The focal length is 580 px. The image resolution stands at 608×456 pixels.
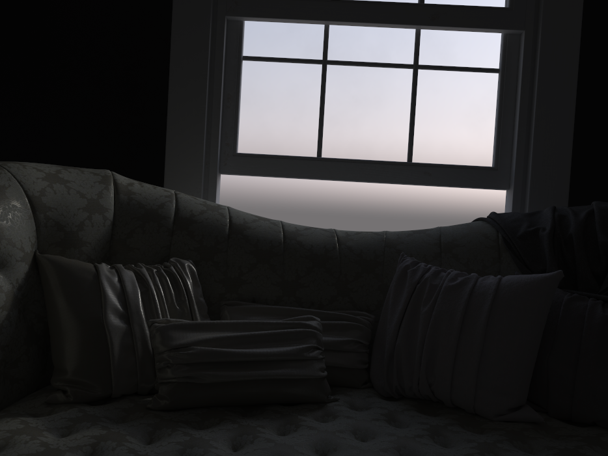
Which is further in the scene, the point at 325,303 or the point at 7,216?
the point at 325,303

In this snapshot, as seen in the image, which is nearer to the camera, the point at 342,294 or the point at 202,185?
the point at 342,294

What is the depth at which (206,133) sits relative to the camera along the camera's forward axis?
2667 mm

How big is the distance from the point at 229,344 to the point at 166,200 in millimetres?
729

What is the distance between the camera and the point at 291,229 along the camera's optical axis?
2.22 meters

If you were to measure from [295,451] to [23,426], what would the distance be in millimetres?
666

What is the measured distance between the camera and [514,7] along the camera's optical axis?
2638 millimetres

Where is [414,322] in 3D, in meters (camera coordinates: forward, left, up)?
(1.84, -0.35, -0.30)

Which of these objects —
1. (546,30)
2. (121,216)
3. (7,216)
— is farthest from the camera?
(546,30)

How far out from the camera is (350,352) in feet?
6.16

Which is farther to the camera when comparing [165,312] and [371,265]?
[371,265]

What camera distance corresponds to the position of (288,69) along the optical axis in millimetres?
2743

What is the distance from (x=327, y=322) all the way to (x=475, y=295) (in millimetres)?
487

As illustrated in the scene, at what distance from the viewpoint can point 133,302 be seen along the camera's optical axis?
1734 millimetres

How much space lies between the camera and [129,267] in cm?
191

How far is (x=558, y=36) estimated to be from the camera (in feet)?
8.56

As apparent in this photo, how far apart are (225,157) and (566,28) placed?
1645 millimetres

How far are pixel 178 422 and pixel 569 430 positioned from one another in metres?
1.07

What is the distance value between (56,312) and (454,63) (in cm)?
205

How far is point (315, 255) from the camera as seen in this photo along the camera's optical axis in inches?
83.9

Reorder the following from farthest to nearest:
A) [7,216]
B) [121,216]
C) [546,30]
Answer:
[546,30], [121,216], [7,216]

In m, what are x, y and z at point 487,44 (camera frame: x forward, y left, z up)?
(2.72, -0.86, 0.86)

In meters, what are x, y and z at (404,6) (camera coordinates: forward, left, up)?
(2.65, -0.46, 1.01)
